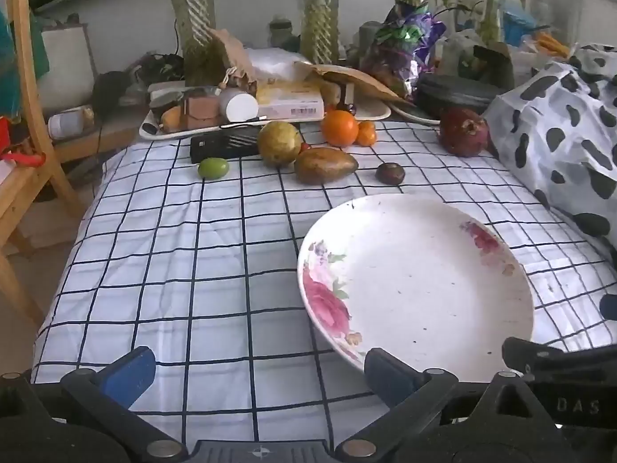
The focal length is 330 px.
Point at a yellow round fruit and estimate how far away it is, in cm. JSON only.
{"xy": [279, 140], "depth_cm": 36.8}
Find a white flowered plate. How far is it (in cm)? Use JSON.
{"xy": [407, 276], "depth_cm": 26.3}
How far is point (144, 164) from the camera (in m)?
0.431
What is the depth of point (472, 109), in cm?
42.5
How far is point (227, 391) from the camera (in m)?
0.214
